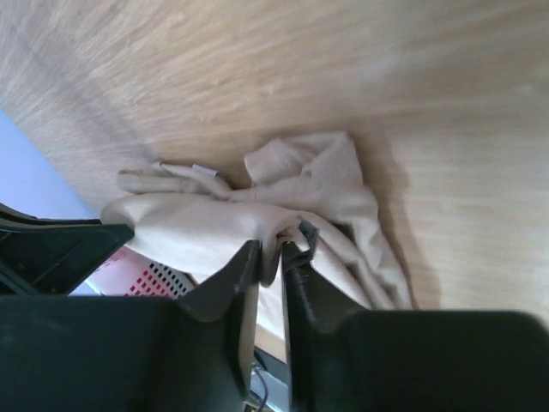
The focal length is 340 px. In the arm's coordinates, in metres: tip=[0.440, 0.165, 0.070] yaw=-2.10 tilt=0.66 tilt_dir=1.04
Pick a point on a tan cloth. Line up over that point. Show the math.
Tan cloth: at (191, 222)
Where the gripper would land: (295, 218)
Offset right in the picture ≈ -0.074 m
Offset up in the picture ≈ -0.052 m
Picture right, in the arm's axes = (cos(yaw), sin(yaw)) = (cos(-2.10), sin(-2.10)) = (-0.505, -0.863)
Picture up, in the arm's axes = (-sin(yaw), cos(yaw)) = (0.863, -0.505)
Move = offset right · picture right + offset up · picture up = -0.074 · (-0.505, -0.863) + (-0.052) · (0.863, -0.505) = (-0.008, 0.090) m
Target = tip + move = (0.440, 0.165) + (-0.008, 0.090) = (0.432, 0.255) m
Distance to move = √((-0.008)² + 0.090²) = 0.090 m
Lined up before moving (within 0.02 m)? 0.090 ≥ 0.02, so no
